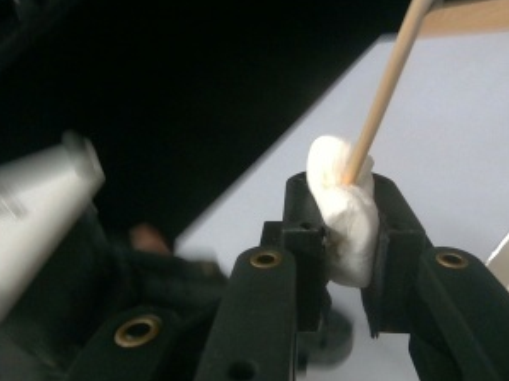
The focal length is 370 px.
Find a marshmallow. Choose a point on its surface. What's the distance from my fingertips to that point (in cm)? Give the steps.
Where the fingertips would meet: pixel (329, 205), depth ≈ 11.2 cm
Marshmallow: pixel (344, 201), depth ≈ 9.1 cm
Forward = object depth - fingertip depth = 9.1 - 11.2 = -2.1 cm
Right of the fingertips ≈ 0.2 cm
Down from the fingertips ≈ -0.2 cm
Distance = sqrt(forward^2 + right^2 + down^2) = sqrt((-2.1)^2 + 0.2^2 + (-0.2)^2) = 2.1 cm
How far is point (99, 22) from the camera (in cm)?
85.7
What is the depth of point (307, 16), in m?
1.056
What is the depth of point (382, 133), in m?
0.366
